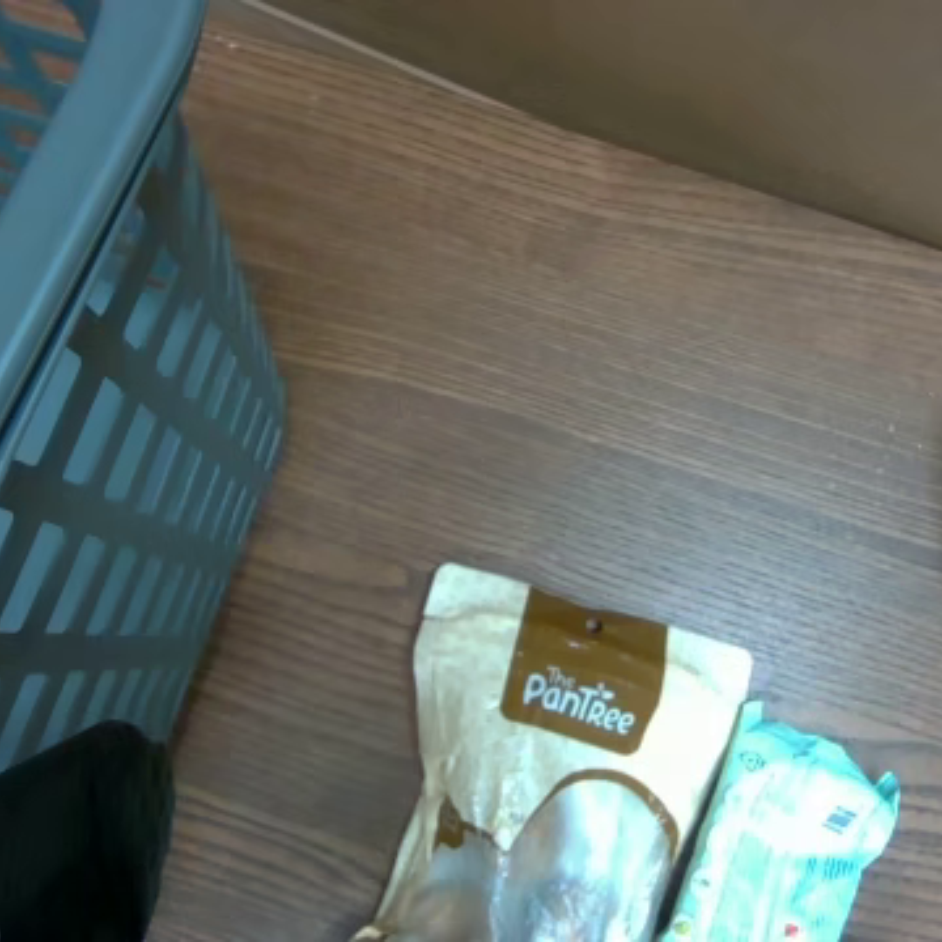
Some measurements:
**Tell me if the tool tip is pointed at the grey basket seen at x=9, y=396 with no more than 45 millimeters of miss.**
Nope.

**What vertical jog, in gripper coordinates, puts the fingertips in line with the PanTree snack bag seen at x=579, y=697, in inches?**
7.0 down

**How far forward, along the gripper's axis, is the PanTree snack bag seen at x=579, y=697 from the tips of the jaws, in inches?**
8.6

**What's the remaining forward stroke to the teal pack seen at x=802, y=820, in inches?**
7.8

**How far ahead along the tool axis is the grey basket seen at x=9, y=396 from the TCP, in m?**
0.069

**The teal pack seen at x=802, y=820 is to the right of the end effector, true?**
Yep.

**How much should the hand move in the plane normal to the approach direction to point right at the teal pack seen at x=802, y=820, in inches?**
4.1 right, 9.0 down

